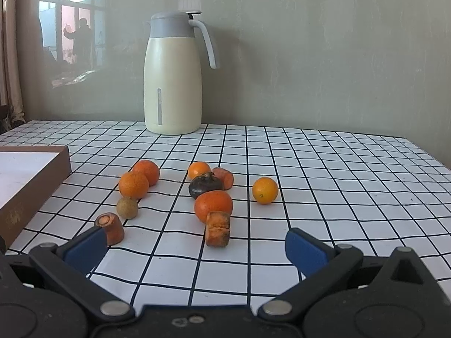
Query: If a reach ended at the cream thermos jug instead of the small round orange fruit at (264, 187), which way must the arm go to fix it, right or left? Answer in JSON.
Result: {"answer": "right"}
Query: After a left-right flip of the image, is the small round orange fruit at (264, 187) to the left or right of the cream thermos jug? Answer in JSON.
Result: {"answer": "left"}
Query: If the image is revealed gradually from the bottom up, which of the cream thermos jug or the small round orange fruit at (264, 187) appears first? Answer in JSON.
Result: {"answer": "the small round orange fruit"}
